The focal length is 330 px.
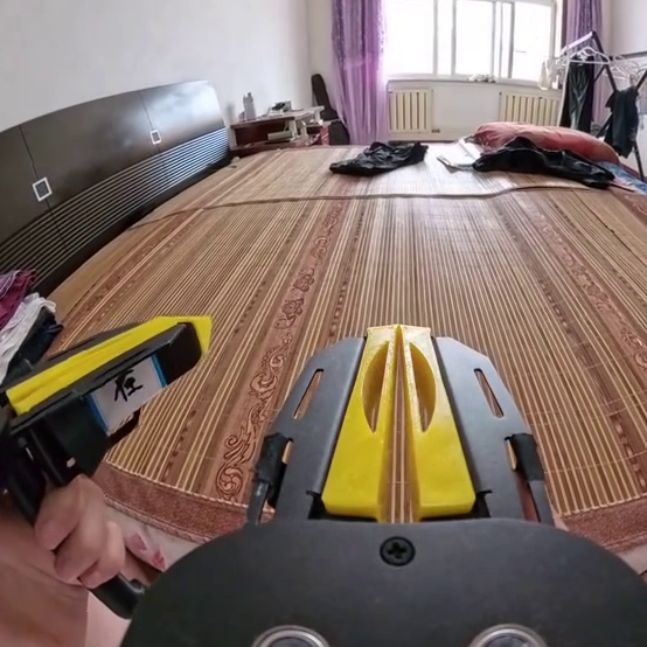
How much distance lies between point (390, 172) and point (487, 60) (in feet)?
14.932

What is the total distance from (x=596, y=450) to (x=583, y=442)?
0.088 ft

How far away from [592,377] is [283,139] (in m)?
2.922

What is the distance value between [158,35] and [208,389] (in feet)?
8.142

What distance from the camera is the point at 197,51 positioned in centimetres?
205.8

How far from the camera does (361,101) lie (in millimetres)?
4394

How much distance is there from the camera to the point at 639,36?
187.1 cm

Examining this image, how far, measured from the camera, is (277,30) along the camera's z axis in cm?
311.9

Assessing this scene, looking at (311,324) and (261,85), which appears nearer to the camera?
(311,324)

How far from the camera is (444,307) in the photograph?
0.738 meters

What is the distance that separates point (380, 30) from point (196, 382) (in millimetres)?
5428

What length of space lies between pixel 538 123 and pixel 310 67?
153.56 inches

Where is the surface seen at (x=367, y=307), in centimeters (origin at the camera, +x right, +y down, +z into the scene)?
(10.4, -3.7, 78.3)

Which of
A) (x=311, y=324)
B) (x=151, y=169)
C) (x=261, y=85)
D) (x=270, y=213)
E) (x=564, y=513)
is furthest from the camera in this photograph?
(x=261, y=85)

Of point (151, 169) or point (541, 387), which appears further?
point (151, 169)

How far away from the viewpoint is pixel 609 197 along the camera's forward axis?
0.973 m

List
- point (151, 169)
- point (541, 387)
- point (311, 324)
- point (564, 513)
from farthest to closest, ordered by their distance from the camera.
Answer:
point (151, 169), point (311, 324), point (541, 387), point (564, 513)

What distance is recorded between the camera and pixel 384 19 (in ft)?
11.768

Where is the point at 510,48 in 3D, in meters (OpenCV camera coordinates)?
(2.751, -4.403, 3.457)

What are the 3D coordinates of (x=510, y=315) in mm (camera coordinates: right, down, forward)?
(424, -11, 668)

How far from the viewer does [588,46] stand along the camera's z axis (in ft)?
6.104

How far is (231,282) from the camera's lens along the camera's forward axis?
97.4 cm

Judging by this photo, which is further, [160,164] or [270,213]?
[160,164]
